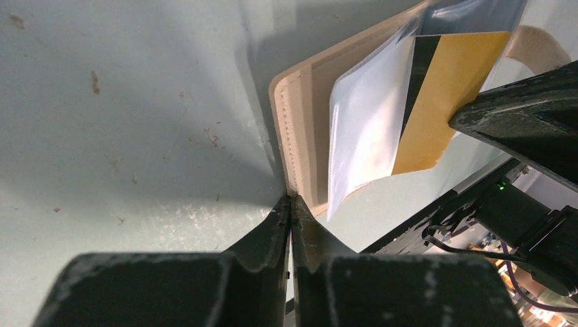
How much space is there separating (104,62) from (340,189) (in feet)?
0.384

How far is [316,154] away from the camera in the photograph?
0.134m

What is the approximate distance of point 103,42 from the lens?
0.068 meters

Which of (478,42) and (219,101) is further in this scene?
(478,42)

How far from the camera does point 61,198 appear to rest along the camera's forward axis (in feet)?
0.280

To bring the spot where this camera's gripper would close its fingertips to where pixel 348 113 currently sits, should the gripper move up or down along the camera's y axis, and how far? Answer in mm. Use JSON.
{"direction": "up", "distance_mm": 40}

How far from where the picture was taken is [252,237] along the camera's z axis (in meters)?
0.090

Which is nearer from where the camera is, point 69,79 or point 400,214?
point 69,79

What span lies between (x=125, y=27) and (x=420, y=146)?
0.150 m

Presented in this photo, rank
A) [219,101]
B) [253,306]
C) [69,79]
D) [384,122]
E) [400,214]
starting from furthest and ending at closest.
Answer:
[400,214] > [384,122] > [219,101] > [69,79] > [253,306]

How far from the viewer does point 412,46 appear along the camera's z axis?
0.118 metres

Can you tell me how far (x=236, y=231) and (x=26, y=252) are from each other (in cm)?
7.7

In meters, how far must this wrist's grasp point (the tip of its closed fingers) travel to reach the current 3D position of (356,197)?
0.065

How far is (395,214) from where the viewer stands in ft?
0.854

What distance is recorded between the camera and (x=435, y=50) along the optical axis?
122 mm

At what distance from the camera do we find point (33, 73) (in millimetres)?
65

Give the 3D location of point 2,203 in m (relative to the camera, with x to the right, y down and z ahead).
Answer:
(-0.077, 0.010, 0.077)

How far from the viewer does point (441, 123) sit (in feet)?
0.511

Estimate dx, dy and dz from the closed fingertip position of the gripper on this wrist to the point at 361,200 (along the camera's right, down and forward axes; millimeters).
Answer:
(50, 6, 54)

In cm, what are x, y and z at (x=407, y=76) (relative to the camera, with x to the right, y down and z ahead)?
(5.1, -3.8, 12.8)

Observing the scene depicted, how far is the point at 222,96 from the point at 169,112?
0.017 m

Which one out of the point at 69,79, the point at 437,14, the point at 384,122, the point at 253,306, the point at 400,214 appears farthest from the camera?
the point at 400,214

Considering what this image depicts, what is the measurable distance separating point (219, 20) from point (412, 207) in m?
0.250

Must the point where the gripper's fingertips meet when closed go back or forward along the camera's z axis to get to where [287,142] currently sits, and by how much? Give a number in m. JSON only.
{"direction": "back", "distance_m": 0.030}

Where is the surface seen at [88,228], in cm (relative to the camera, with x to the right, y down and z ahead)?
(-6.7, 2.1, 9.6)

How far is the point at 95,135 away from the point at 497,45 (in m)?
0.156

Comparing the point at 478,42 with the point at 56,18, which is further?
the point at 478,42
